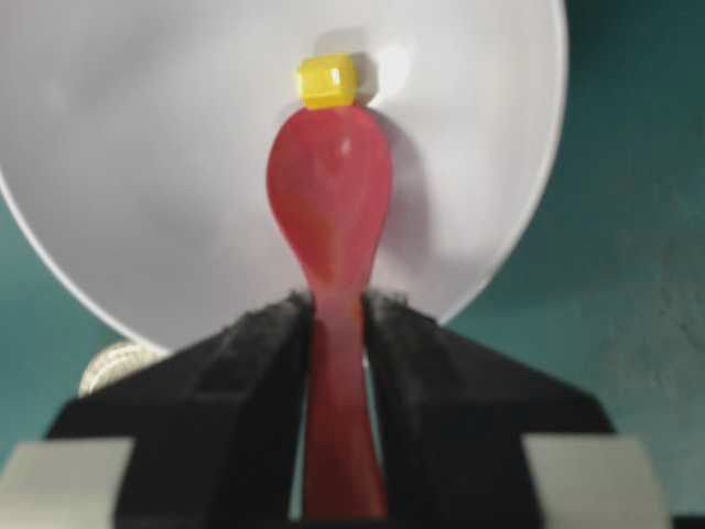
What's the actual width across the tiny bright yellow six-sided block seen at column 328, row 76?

About 1.7 centimetres

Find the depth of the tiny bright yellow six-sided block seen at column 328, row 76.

About 21.2 centimetres

